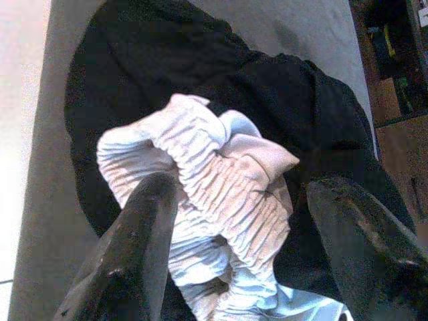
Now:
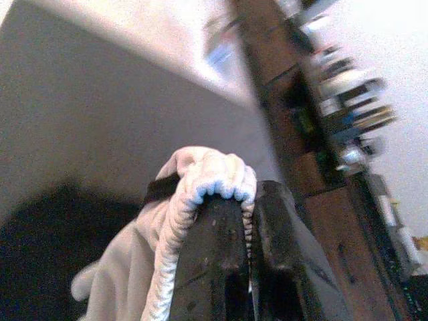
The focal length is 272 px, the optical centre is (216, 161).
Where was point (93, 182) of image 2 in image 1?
out of view
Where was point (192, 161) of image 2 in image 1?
moved
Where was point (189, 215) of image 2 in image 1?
moved
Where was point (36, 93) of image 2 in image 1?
out of view
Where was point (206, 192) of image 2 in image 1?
moved
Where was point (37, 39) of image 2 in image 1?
out of view
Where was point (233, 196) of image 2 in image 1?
moved
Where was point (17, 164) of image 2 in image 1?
out of view
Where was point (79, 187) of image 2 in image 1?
out of view
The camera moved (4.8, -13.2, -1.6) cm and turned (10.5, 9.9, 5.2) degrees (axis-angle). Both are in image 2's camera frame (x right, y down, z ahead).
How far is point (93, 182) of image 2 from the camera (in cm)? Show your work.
Same point in image 1: out of view, so can't triangulate
Depth by eye ≈ 29.2 cm
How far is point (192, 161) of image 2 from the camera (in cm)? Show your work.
Same point in image 1: it moved, so can't triangulate
Depth by eye ≈ 9.3 cm
